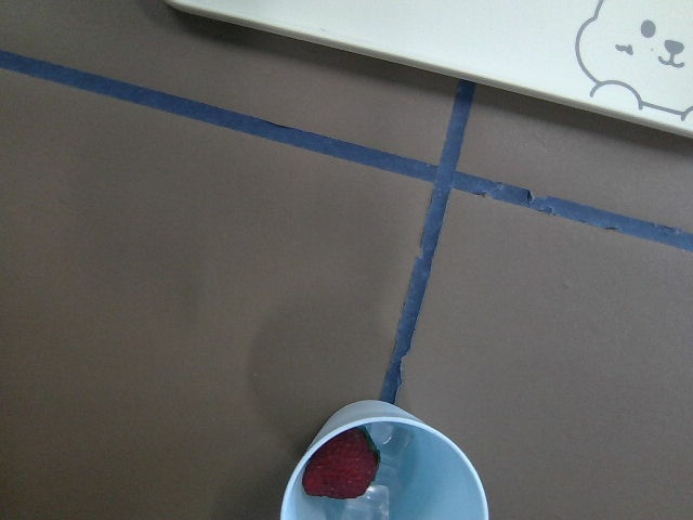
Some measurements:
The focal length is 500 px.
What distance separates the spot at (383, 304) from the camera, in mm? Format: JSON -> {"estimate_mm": 272}
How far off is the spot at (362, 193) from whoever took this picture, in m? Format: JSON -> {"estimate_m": 0.276}
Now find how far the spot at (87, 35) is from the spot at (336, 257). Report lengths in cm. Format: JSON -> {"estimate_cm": 18.4}
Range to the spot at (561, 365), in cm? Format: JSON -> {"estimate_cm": 27.3}
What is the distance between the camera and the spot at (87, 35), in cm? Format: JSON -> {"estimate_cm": 27.6}
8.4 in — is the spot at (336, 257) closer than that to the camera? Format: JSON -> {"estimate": false}
